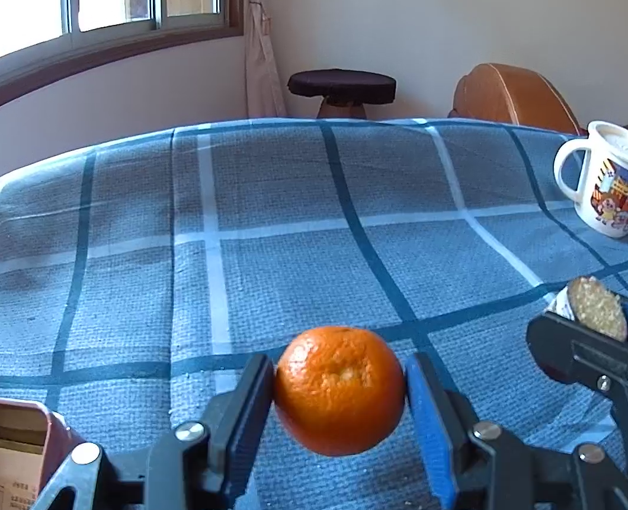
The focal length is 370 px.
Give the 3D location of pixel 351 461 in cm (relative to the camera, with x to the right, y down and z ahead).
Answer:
(1.4, 8.6, 13.4)

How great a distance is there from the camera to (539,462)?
6.3cm

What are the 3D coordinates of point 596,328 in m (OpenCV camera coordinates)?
(0.100, 0.025, 0.098)

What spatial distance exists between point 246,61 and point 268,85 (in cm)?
21.5

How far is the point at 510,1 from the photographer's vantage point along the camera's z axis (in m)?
1.582

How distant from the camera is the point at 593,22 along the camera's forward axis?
4.667 feet

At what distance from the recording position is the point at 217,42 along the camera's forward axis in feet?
5.628

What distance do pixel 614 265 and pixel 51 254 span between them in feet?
1.554

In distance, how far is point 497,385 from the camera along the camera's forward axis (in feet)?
0.532

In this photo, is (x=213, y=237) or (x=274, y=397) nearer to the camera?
(x=274, y=397)

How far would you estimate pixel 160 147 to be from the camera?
27.4cm

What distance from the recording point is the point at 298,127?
0.979ft

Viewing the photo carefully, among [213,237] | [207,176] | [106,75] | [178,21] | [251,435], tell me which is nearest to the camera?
[251,435]

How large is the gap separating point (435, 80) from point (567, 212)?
2110mm

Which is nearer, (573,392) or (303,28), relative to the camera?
(573,392)

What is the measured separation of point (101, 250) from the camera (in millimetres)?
233

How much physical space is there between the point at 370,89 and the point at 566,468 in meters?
1.949

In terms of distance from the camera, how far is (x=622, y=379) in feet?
0.232

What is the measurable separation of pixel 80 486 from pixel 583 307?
160 mm

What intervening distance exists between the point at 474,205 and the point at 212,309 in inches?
9.38

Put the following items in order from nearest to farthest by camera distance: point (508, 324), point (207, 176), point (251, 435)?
point (251, 435), point (508, 324), point (207, 176)

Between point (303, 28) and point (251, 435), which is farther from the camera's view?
point (303, 28)

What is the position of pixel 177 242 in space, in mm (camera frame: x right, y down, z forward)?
(-96, -9, 243)
